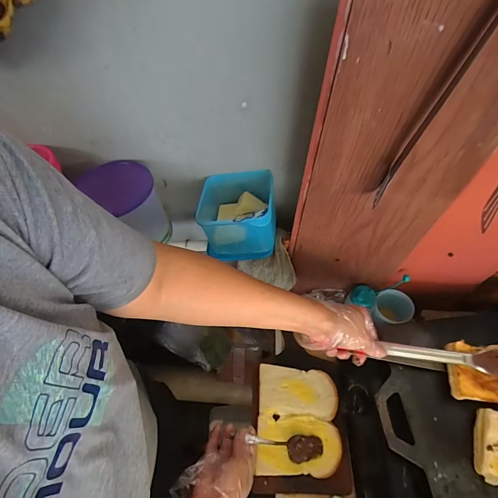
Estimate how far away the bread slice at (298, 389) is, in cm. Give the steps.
Endpoints: (259, 388), (338, 397)
True size ≈ 15.6 cm
Apparent size = √((338 - 259)² + (397 - 388)²) = 80 px
Focal length ≈ 330 px
Depth = focal length × true size / apparent size = 330 × 15.6 / 80 = 64.3 cm
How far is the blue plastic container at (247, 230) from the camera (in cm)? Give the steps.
Endpoints: (238, 172), (237, 261)
True size ≈ 16.2 cm
Apparent size = √((238 - 237)² + (261 - 172)²) = 89 px
Depth = focal length × true size / apparent size = 330 × 16.2 / 89 = 60.1 cm
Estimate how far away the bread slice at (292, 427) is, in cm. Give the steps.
Endpoints: (257, 448), (342, 448)
True size ≈ 15.6 cm
Apparent size = 342 - 257 = 85 px
Depth = focal length × true size / apparent size = 330 × 15.6 / 85 = 60.6 cm
